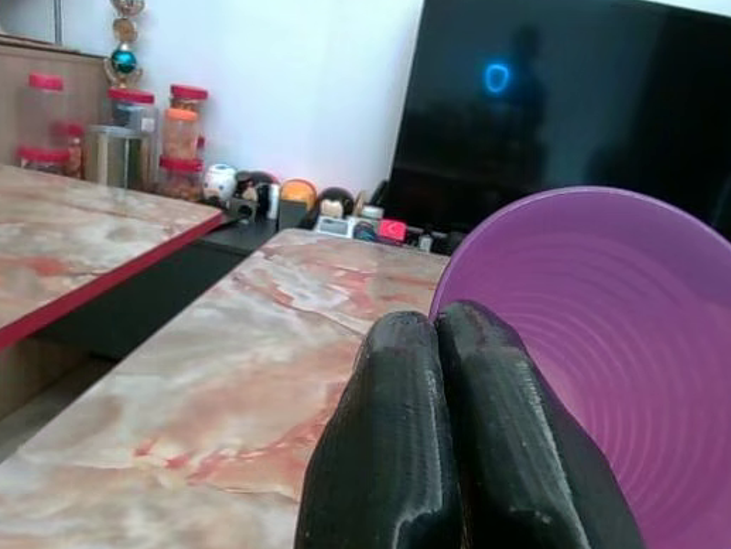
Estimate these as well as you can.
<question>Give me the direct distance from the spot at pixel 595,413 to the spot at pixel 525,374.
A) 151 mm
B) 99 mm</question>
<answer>B)</answer>
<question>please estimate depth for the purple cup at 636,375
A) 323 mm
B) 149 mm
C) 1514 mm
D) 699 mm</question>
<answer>B)</answer>
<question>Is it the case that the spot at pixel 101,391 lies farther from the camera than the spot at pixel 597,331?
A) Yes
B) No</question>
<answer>A)</answer>
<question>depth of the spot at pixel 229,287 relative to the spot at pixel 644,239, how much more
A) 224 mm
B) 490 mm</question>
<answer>B)</answer>
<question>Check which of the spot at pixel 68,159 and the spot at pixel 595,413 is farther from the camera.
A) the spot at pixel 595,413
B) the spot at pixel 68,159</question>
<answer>B)</answer>
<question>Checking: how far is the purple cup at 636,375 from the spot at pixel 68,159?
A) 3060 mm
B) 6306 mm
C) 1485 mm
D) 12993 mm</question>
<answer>C)</answer>
